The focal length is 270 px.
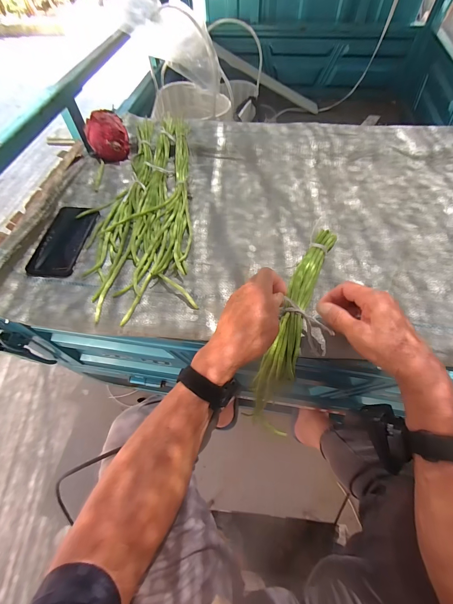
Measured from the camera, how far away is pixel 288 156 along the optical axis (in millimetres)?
656

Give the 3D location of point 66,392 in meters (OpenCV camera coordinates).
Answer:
(-0.732, 0.412, 1.245)

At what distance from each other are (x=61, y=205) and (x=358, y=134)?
2.303 ft

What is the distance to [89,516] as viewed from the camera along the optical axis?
25.7cm

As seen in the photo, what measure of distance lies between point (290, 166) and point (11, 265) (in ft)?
1.973

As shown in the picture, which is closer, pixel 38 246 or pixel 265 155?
pixel 38 246

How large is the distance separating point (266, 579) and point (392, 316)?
0.773m

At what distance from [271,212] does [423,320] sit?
324 mm

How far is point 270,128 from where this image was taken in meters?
0.701

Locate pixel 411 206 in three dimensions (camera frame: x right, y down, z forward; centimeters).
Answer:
(37.2, -19.2, 55.0)

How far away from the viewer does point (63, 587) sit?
217 millimetres

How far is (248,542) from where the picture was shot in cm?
71.2

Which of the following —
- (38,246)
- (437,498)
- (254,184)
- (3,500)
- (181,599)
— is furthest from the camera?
(3,500)

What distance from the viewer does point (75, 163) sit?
0.626m

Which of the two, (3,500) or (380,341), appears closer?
(380,341)

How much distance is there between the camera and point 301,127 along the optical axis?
68.1cm

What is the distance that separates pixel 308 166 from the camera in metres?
0.641

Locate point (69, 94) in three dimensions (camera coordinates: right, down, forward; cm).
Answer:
(-35.1, -46.3, 60.8)

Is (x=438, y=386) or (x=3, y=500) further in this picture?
(x=3, y=500)

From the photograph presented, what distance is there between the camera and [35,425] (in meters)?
1.136

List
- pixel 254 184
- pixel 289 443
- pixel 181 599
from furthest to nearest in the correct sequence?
pixel 289 443 > pixel 254 184 > pixel 181 599

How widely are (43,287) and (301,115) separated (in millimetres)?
1370

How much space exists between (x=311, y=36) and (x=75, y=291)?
1.570m
